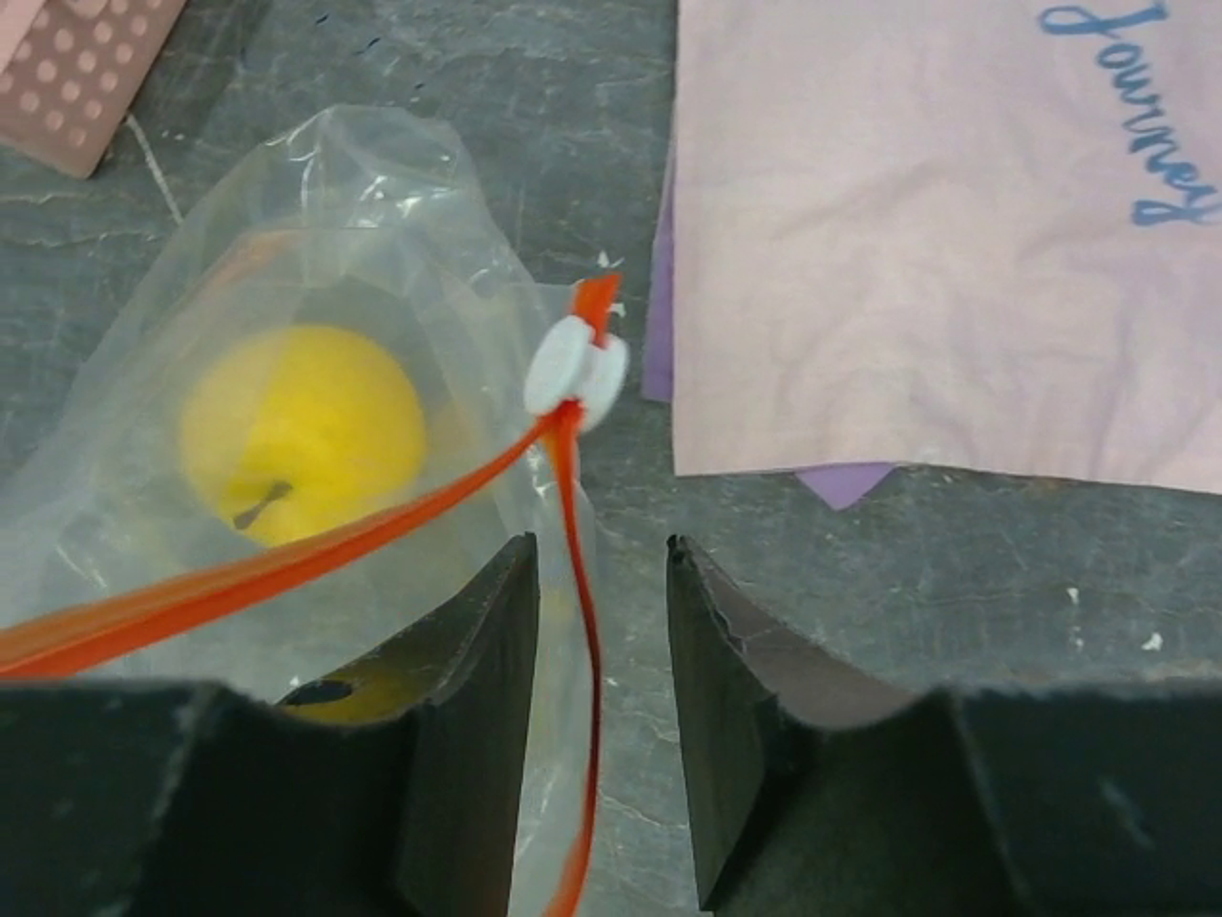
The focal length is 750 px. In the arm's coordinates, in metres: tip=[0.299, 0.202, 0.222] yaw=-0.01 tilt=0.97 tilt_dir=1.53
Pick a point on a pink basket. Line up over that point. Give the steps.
Pink basket: pixel (79, 58)
Spot straight below the gripper: (585, 531)
Error right in the image ≈ -0.214 m
Error up in the image ≈ 0.198 m
Image right, in the arm's axes = (cos(yaw), sin(yaw)) = (cos(-0.01), sin(-0.01)) = (1.000, -0.010)
Image up, in the arm's axes = (-sin(yaw), cos(yaw)) = (0.010, 1.000)
Move = error right × image right + error up × image up = -0.214 × (1.000, -0.010) + 0.198 × (0.010, 1.000) = (-0.212, 0.200) m
New position = tip + move = (0.299, 0.202) + (-0.212, 0.200) = (0.087, 0.402) m
Length of the move = √((-0.212)² + 0.200²) = 0.291 m
Lined up before moving (within 0.02 m)? 0.291 ≥ 0.02, so no
